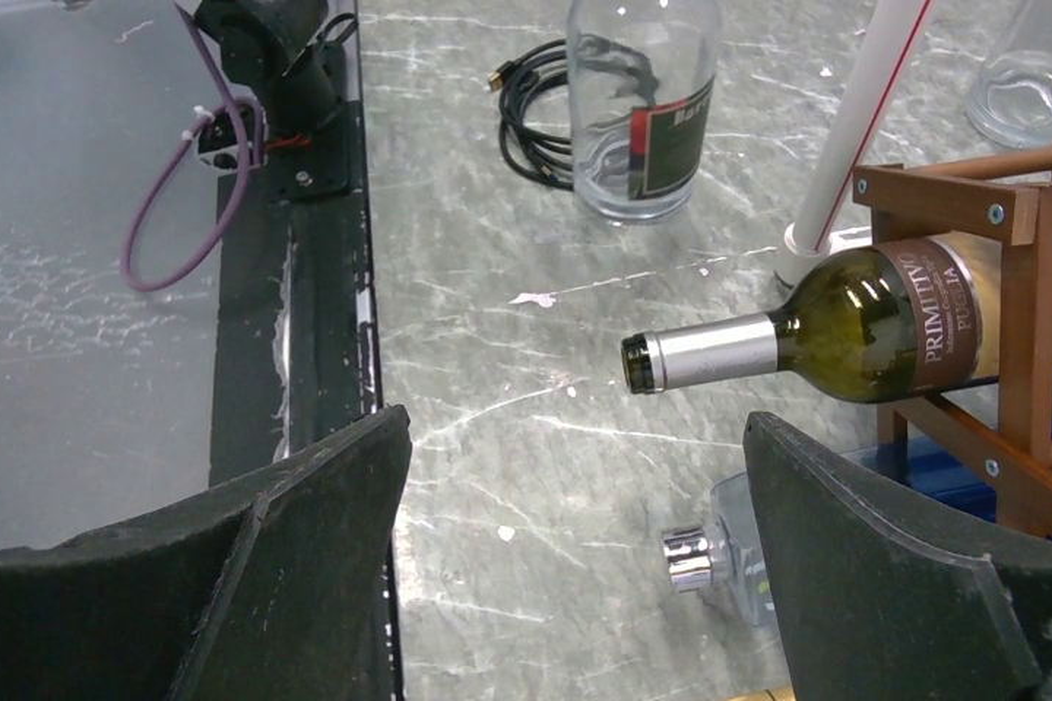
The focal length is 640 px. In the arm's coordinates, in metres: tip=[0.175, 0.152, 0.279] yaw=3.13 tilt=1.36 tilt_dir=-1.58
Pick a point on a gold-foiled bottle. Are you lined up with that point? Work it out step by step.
Gold-foiled bottle: pixel (880, 329)
Where the gripper would land if lowered vertically: (604, 587)
Gap right in the picture ≈ 0.123 m
Gap up in the picture ≈ 0.082 m
Picture right, in the arm's axes = (cos(yaw), sin(yaw)) = (cos(3.13), sin(3.13)) = (-1.000, 0.012)
Picture up, in the arm's axes = (-sin(yaw), cos(yaw)) = (-0.012, -1.000)
Move = gap right × picture right + gap up × picture up = 0.123 × (-1.000, 0.012) + 0.082 × (-0.012, -1.000) = (-0.124, -0.081) m
Goal = tip + move = (0.175, 0.152) + (-0.124, -0.081) = (0.051, 0.071) m
Distance to move = √((-0.124)² + (-0.081)²) = 0.148 m
Lined up (within 0.02 m)? 0.148 ≥ 0.02, so no
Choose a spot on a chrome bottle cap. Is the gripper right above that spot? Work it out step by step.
Chrome bottle cap: pixel (687, 546)
Where the gripper would land if lowered vertically: (604, 587)
Gap right in the picture ≈ 0.044 m
Gap up in the picture ≈ 0.010 m
Picture right, in the arm's axes = (cos(yaw), sin(yaw)) = (cos(3.13), sin(3.13)) = (-1.000, 0.012)
Picture up, in the arm's axes = (-sin(yaw), cos(yaw)) = (-0.012, -1.000)
Move = gap right × picture right + gap up × picture up = 0.044 × (-1.000, 0.012) + 0.010 × (-0.012, -1.000) = (-0.044, -0.009) m
Goal = tip + move = (0.175, 0.152) + (-0.044, -0.009) = (0.131, 0.143) m
Distance to move = √((-0.044)² + (-0.009)²) = 0.045 m
Lined up (within 0.02 m)? 0.045 ≥ 0.02, so no
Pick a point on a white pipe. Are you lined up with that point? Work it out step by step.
White pipe: pixel (871, 73)
Where the gripper would land if lowered vertically: (604, 587)
Gap right in the picture ≈ 0.139 m
Gap up in the picture ≈ 0.215 m
Picture right, in the arm's axes = (cos(yaw), sin(yaw)) = (cos(3.13), sin(3.13)) = (-1.000, 0.012)
Picture up, in the arm's axes = (-sin(yaw), cos(yaw)) = (-0.012, -1.000)
Move = gap right × picture right + gap up × picture up = 0.139 × (-1.000, 0.012) + 0.215 × (-0.012, -1.000) = (-0.142, -0.213) m
Goal = tip + move = (0.175, 0.152) + (-0.142, -0.213) = (0.033, -0.061) m
Distance to move = √((-0.142)² + (-0.213)²) = 0.256 m
Lined up (within 0.02 m)? 0.256 ≥ 0.02, so no
